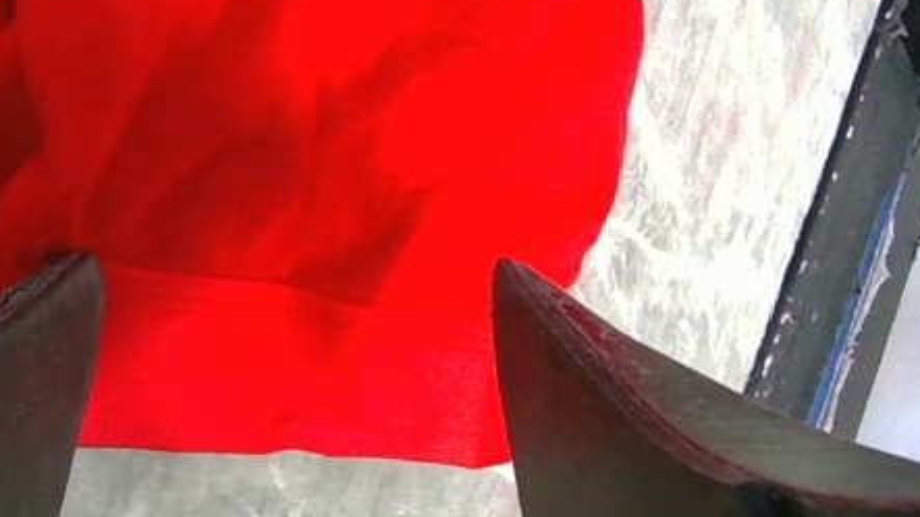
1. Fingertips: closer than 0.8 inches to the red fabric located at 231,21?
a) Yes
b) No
b
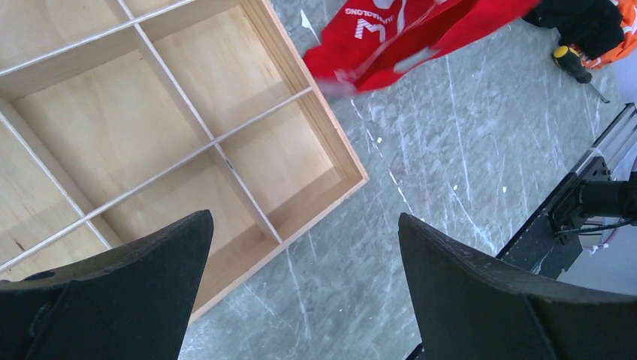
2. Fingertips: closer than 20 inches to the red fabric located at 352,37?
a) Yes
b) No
a
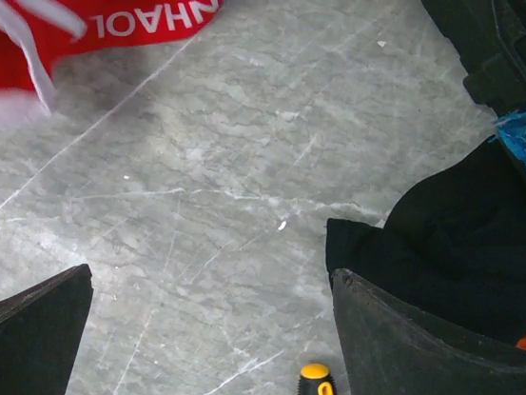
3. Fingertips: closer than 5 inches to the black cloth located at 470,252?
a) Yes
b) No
b
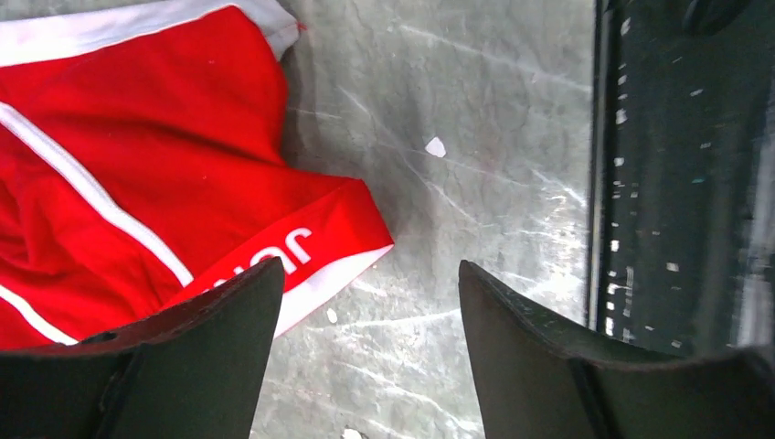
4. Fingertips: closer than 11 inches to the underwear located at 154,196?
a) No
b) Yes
b
